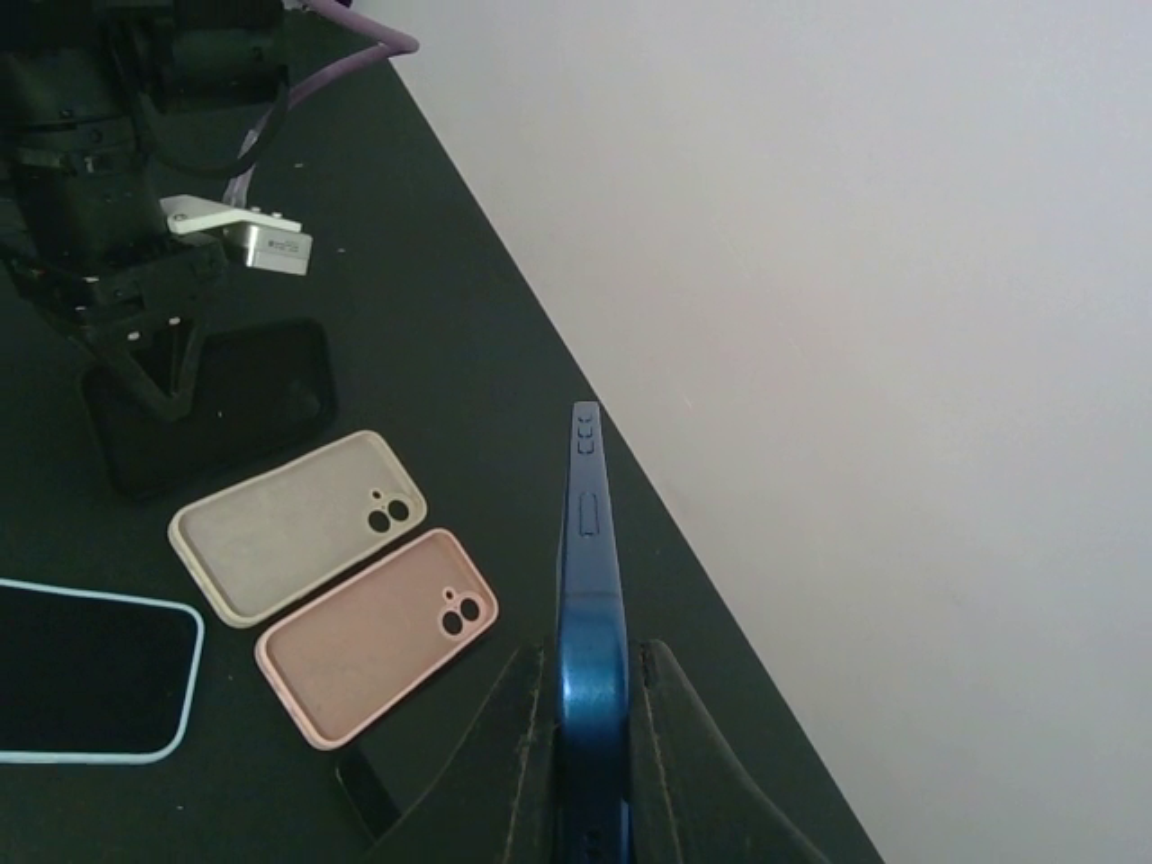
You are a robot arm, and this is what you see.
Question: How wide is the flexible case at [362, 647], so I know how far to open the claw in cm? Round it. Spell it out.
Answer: Eight centimetres.

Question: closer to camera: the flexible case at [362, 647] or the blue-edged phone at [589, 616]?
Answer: The blue-edged phone.

